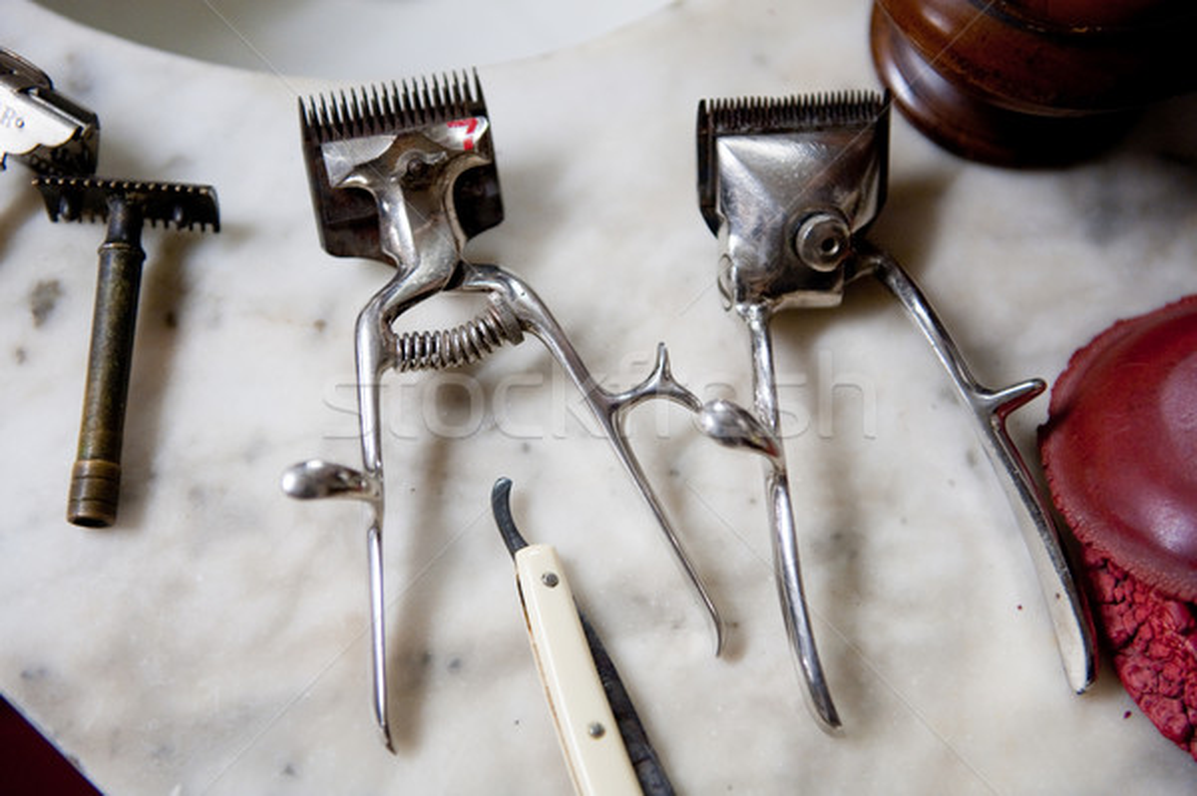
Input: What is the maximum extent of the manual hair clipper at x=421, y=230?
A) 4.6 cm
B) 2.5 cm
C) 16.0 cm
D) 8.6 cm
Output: C) 16.0 cm
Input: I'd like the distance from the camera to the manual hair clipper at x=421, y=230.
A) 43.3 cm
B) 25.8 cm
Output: A) 43.3 cm
